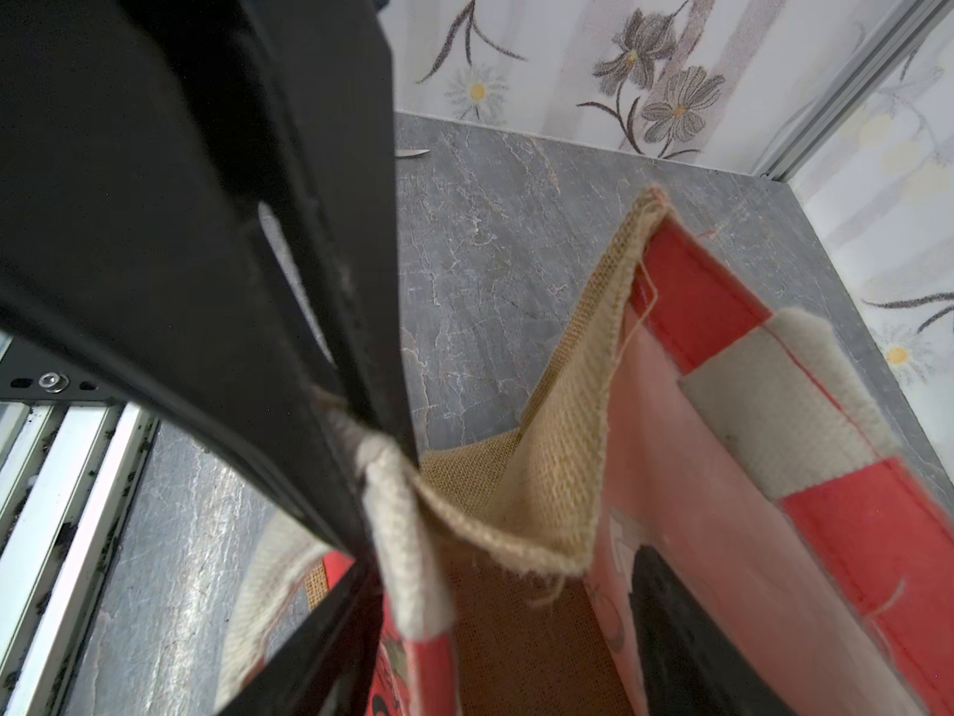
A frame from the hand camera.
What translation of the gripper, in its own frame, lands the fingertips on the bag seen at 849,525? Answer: 8.4 cm to the right, 0.8 cm up and 0.7 cm forward in the gripper frame.
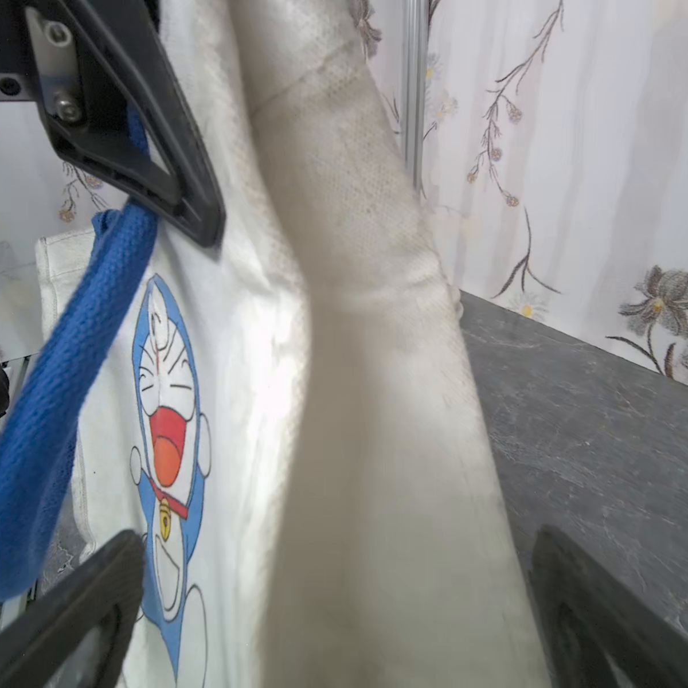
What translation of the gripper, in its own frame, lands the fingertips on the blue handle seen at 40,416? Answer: 8.4 cm to the left, 1.9 cm up and 2.5 cm forward in the gripper frame.
